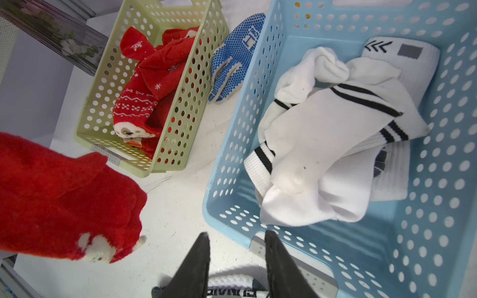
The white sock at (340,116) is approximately 7 centimeters in width.
